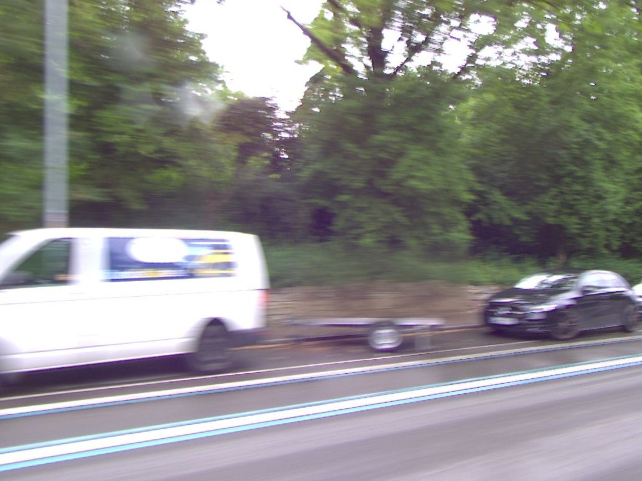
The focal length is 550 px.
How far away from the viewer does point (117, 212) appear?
13212 millimetres

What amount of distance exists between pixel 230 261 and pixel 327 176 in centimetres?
900

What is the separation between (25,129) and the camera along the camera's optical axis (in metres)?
11.6

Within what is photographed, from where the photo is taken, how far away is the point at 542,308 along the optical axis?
1124 centimetres

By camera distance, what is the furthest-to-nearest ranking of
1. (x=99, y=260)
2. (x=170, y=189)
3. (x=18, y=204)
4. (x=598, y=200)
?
(x=598, y=200), (x=170, y=189), (x=18, y=204), (x=99, y=260)

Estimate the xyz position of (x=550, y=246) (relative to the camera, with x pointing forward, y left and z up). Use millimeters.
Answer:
(23100, -9450, -258)

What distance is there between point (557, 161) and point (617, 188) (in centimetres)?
300

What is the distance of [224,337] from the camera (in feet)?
25.5

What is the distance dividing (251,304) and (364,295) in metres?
2.63

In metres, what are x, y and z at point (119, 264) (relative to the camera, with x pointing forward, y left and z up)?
(6.95, 2.60, -0.30)

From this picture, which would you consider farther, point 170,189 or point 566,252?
point 566,252

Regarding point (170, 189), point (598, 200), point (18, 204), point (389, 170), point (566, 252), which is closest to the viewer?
point (18, 204)

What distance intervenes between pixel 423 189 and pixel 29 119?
954 centimetres

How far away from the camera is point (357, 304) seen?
9865mm

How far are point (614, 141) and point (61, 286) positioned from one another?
18057mm

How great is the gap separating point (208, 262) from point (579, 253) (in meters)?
18.5

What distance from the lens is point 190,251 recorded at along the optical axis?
7.53 metres

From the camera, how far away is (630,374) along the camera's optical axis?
7.36 m

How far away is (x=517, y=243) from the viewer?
2204cm

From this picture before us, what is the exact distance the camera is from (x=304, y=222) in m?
14.8

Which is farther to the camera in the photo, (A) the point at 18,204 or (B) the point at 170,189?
(B) the point at 170,189

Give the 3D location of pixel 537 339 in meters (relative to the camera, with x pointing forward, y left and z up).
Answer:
(10.90, -4.21, -1.86)

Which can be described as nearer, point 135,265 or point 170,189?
point 135,265
